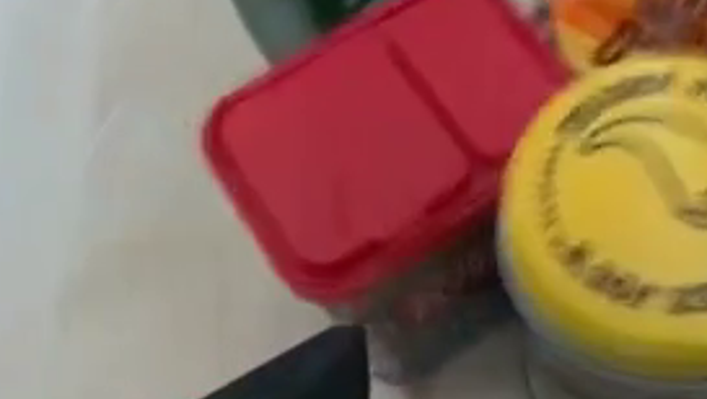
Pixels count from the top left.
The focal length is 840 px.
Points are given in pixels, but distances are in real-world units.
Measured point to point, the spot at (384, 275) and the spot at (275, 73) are 1.7in apart.
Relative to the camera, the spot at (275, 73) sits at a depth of 6.5in.
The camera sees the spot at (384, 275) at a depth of 6.1in.
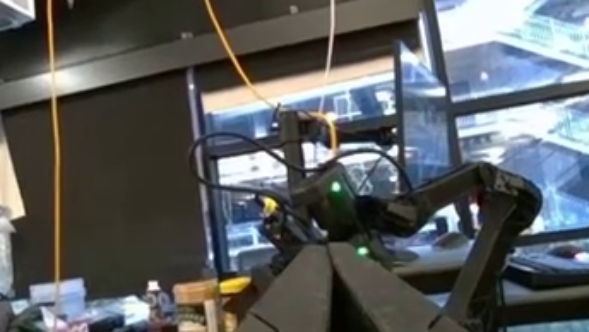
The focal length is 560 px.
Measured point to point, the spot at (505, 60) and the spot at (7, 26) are 113.8in apart.
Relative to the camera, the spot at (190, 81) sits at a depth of 127.7in.
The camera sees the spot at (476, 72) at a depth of 122.4in.
